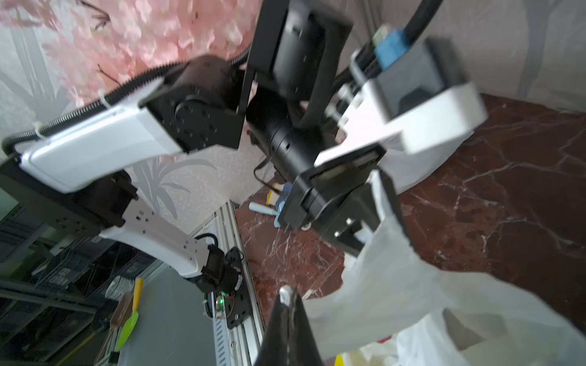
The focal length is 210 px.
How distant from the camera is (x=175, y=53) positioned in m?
0.301

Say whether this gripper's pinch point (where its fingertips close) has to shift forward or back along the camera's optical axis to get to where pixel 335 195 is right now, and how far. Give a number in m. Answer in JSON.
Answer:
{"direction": "forward", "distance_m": 0.044}

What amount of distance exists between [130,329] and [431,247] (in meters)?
0.890

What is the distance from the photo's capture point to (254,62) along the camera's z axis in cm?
16.2

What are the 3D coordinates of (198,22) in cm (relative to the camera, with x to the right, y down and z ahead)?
(-11.6, -20.0, 27.2)

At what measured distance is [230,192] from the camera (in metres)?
0.797

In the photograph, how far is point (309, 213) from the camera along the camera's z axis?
0.154 meters

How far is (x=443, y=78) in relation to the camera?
8.7 centimetres

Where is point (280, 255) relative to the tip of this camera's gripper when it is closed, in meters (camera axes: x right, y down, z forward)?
(-0.016, 0.122, 0.440)

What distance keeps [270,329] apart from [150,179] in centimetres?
74.3

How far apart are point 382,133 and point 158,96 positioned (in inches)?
6.62

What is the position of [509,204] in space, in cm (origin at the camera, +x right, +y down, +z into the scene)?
(37.5, 3.1, 34.5)

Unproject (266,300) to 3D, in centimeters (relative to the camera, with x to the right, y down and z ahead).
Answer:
(-4.6, 25.5, 48.5)

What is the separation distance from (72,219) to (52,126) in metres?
0.112

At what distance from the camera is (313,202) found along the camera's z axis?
0.144 metres

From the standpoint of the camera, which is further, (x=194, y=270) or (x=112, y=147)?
(x=194, y=270)

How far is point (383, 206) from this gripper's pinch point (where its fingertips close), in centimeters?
9.5

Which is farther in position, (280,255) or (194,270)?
(280,255)

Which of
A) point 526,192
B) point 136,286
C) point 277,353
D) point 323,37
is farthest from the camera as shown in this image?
point 136,286

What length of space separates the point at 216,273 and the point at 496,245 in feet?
1.715

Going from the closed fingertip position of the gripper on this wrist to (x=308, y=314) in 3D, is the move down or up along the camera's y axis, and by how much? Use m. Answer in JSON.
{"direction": "down", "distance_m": 0.020}

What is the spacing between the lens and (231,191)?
2.619ft

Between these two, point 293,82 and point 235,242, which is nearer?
point 293,82

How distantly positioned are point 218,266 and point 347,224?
0.405m

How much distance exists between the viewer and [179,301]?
0.640m

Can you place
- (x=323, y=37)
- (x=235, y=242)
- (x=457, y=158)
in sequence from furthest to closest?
(x=235, y=242), (x=457, y=158), (x=323, y=37)

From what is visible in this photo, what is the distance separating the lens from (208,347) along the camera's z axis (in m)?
0.495
